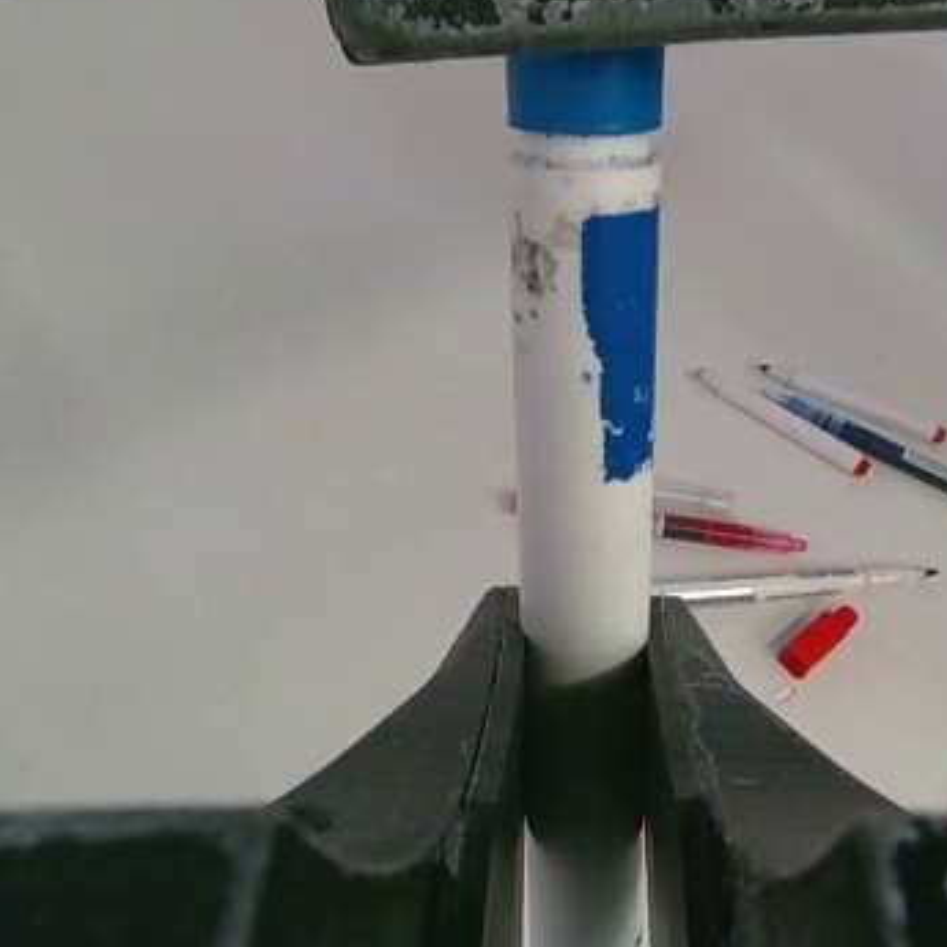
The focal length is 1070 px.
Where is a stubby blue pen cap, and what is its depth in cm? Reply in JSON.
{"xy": [586, 94], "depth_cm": 9.4}
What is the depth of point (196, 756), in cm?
33.8
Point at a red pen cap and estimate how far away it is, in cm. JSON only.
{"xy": [824, 635], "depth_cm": 39.4}
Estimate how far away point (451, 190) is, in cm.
50.9
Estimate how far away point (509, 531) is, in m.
0.407
